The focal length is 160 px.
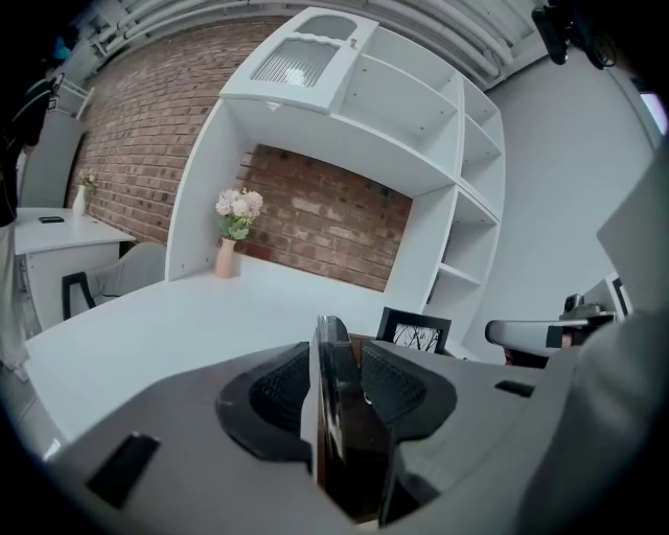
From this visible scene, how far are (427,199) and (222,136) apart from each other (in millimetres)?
693

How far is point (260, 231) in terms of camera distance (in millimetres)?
599

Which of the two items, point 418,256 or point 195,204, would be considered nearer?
point 195,204

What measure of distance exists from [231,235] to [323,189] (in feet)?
1.284

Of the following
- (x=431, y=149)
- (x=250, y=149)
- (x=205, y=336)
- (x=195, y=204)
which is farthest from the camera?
(x=250, y=149)

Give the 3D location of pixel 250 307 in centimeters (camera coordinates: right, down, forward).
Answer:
(-21.7, 10.6, 36.6)

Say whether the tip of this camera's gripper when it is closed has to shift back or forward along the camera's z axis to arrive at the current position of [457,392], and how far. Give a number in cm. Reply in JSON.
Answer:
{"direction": "back", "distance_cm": 7.4}

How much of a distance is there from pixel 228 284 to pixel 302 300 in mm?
246

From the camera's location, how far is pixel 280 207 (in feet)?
1.952

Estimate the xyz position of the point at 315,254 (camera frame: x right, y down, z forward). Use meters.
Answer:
(-0.086, -0.049, 0.651)

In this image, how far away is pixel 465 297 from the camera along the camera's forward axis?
514 millimetres

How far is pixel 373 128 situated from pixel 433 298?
2.661 ft

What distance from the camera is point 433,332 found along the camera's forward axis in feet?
0.612

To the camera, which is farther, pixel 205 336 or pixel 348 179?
pixel 348 179

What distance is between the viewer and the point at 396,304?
21.10 inches

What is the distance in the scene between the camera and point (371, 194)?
644 millimetres

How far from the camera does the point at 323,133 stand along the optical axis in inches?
14.32

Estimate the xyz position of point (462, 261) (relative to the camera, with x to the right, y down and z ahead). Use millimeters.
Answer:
(538, -19, 567)

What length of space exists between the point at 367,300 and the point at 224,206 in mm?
598

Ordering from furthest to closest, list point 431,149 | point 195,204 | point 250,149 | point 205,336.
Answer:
point 250,149, point 431,149, point 195,204, point 205,336

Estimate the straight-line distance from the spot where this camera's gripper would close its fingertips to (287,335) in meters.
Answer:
0.248

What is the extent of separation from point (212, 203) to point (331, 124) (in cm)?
41.9

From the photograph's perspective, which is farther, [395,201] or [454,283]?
[395,201]

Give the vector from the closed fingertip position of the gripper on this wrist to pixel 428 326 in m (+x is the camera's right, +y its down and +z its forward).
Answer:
(0.114, 0.027, 0.074)

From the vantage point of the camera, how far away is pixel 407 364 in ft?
0.199

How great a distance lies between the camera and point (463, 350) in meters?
0.442

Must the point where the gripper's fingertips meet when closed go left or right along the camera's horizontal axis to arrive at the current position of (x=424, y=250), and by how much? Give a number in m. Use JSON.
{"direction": "right", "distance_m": 0.278}
